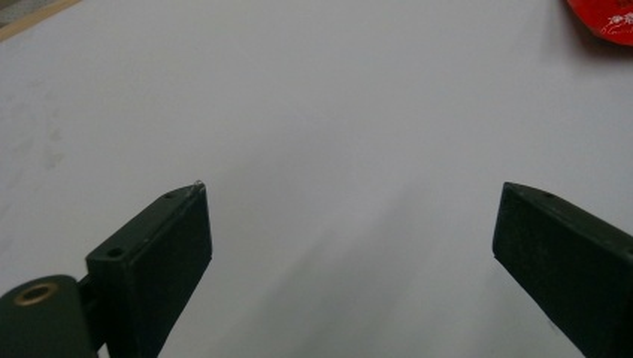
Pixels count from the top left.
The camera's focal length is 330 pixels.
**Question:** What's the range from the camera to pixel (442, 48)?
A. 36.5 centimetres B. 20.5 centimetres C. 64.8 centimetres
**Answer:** B

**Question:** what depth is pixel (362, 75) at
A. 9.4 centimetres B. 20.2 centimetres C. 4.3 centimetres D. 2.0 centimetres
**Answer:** B

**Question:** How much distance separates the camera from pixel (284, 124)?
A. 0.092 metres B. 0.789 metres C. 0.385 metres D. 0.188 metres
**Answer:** D

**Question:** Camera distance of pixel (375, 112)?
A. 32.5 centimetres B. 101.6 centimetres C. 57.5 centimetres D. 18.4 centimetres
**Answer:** D

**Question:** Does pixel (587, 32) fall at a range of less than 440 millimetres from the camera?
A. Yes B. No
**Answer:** A

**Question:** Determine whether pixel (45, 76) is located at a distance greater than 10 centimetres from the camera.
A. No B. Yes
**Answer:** B

